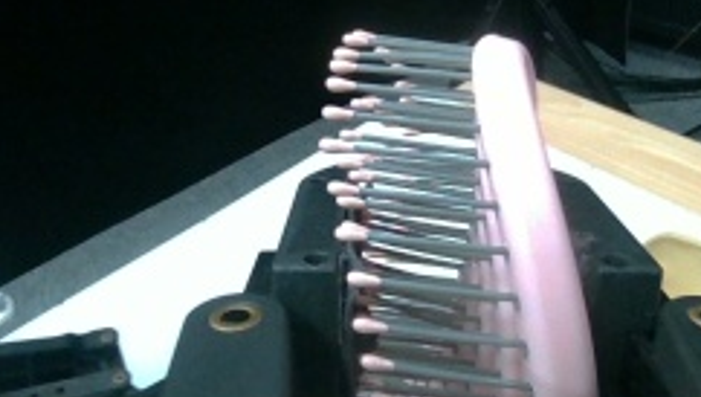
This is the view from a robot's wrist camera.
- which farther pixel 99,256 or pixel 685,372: Pixel 99,256
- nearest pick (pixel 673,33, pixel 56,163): Pixel 56,163
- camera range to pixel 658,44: 1.58m
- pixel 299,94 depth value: 1.49m
